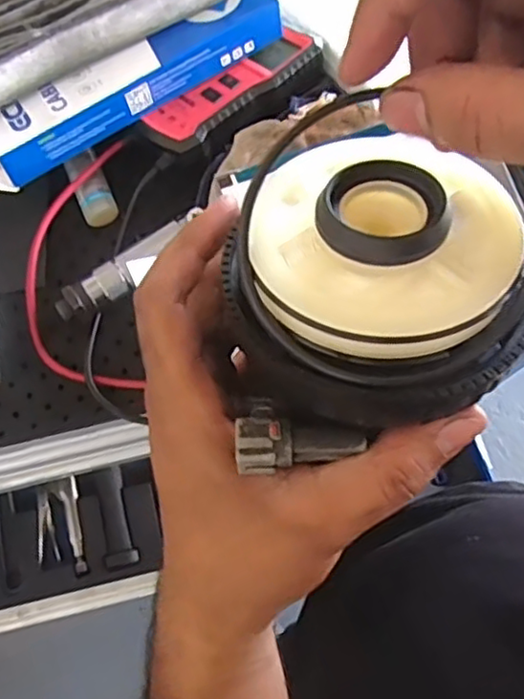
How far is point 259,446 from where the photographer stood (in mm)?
209

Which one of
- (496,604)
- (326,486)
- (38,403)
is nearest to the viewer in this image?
(326,486)

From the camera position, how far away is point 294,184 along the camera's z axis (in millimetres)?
215

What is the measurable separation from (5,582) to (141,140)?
515mm

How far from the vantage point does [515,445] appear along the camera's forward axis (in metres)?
1.440

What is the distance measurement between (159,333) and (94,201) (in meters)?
0.284

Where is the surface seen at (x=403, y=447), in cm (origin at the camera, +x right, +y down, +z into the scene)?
(4.3, 3.0, 20.6)

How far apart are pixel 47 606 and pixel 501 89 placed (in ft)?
2.226

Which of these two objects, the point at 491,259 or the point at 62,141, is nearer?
the point at 491,259

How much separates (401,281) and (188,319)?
0.077 m

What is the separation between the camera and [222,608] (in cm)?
23.4

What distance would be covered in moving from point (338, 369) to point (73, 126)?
0.336 m

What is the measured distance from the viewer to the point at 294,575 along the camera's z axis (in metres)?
0.223

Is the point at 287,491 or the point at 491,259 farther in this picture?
the point at 287,491

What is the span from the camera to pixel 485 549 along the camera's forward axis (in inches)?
13.98

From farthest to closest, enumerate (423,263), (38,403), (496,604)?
(38,403) → (496,604) → (423,263)

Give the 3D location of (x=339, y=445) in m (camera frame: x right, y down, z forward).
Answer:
(0.024, 0.030, 0.211)

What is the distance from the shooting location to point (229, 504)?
22.4 centimetres

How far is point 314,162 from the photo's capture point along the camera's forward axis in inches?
8.64

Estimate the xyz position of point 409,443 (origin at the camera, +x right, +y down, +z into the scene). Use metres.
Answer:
(0.045, 0.029, 0.206)

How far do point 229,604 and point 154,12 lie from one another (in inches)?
15.52

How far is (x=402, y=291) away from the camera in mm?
187

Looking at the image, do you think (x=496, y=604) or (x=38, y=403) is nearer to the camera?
(x=496, y=604)
